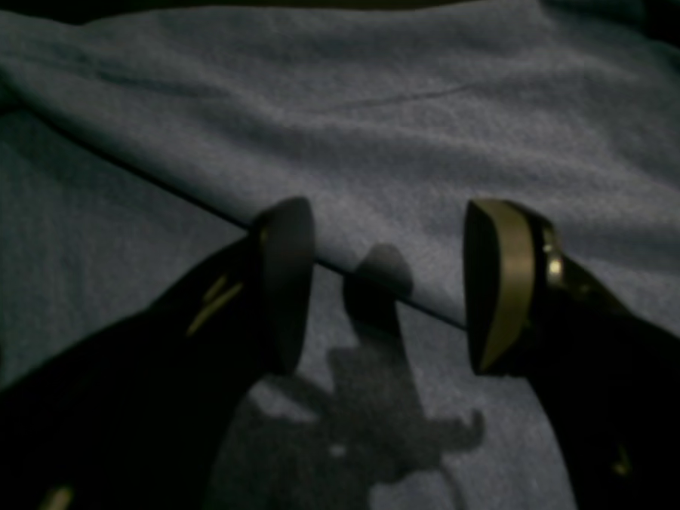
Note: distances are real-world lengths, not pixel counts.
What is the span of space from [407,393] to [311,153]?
114mm

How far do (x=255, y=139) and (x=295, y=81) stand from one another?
0.038m

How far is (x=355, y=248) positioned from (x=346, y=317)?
3.0 centimetres

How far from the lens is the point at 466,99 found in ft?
0.663

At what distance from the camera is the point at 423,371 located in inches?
6.55

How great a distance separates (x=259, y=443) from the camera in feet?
0.517

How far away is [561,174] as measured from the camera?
179mm

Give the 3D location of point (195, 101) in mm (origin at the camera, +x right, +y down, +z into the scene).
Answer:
(-66, -72, 203)

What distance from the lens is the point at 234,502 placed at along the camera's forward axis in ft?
0.496

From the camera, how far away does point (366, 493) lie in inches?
5.92

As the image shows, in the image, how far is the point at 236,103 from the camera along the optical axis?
7.79 inches

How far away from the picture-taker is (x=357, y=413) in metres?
0.160

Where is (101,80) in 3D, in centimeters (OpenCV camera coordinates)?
(-11.0, -8.2, 21.0)

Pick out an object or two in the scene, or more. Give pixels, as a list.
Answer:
- t-shirt [436, 133]

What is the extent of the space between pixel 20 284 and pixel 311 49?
0.536ft
